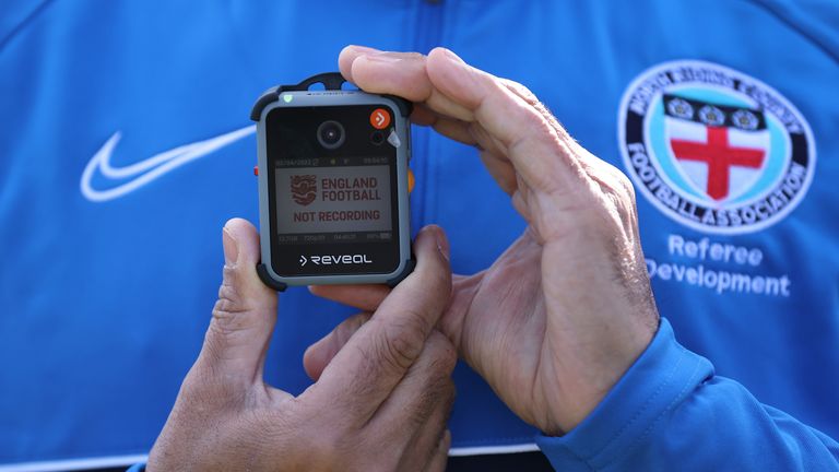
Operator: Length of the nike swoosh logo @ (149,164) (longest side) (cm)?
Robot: About 8.7 cm.
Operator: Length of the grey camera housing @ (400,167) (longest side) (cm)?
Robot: About 8.6 cm.
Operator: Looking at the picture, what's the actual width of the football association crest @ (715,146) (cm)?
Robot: About 9.8 cm.
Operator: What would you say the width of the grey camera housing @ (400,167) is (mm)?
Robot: About 61 mm.
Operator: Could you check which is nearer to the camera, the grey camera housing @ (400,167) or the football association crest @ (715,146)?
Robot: The grey camera housing.
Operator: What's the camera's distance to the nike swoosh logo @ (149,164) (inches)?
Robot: About 23.7 in.
